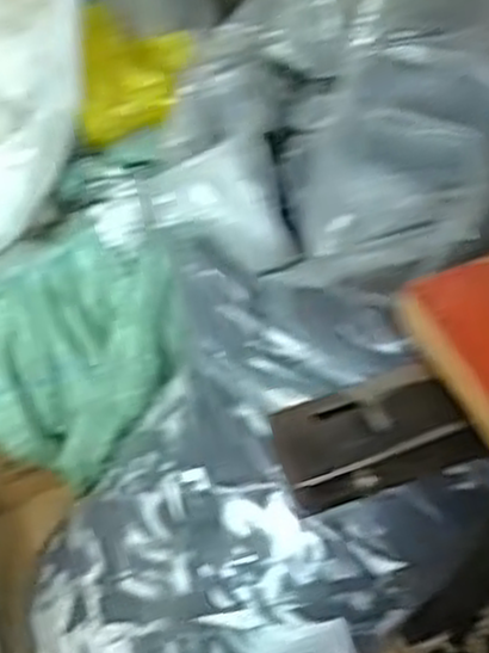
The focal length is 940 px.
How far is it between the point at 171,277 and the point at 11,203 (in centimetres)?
34.5

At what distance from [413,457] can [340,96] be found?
0.33m

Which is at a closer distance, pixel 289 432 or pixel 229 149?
pixel 289 432

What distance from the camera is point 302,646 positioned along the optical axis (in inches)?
45.31

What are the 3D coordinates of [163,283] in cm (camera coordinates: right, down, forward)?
(-11.7, -6.1, 138.2)

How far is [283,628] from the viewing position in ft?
3.74

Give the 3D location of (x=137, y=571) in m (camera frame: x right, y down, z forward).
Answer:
(-0.142, 0.326, 1.235)

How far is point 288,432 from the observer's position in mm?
642

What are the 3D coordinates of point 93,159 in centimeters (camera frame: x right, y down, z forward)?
(-21.8, -24.0, 139.3)

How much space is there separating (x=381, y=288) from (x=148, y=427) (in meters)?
0.55

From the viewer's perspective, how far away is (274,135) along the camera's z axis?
0.89 m

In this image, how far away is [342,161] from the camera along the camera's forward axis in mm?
806

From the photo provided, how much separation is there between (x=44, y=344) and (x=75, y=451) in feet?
0.64

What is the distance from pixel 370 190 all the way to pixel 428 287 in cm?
16.3

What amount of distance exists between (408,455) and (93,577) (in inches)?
30.35

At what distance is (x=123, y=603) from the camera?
124.4cm

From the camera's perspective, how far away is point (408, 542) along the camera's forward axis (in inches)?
43.13

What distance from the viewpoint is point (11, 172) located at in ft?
3.53

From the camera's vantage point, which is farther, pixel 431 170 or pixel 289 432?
pixel 431 170

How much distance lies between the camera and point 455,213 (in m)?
0.77
